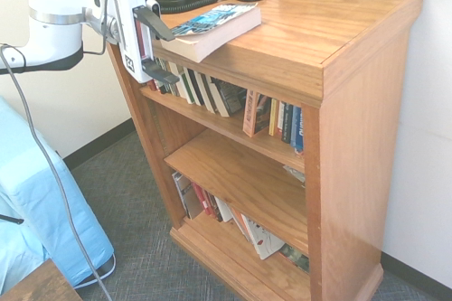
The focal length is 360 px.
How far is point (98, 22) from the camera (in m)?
0.682
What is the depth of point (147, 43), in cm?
68.2
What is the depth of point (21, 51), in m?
0.668
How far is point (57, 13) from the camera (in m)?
0.661
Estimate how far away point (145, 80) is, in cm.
71.7
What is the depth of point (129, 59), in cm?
70.8
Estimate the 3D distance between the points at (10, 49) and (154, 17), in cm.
28.5
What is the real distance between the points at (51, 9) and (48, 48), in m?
0.078
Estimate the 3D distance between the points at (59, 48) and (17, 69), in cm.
8.4
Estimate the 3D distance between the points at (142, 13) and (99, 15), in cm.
11.0
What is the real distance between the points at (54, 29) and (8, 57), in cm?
9.4
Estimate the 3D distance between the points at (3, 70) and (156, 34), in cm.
28.2
